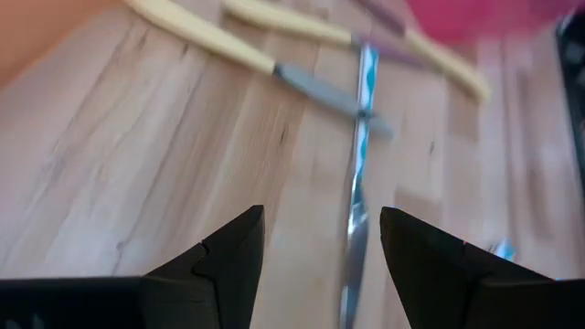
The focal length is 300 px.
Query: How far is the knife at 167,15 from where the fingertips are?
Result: Roughly 7.4 inches.
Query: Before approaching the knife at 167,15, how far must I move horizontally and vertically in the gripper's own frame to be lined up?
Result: 4.0 inches left / 3.4 inches up.
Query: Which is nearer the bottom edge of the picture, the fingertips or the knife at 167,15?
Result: The fingertips.
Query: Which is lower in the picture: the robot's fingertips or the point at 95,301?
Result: The point at 95,301.
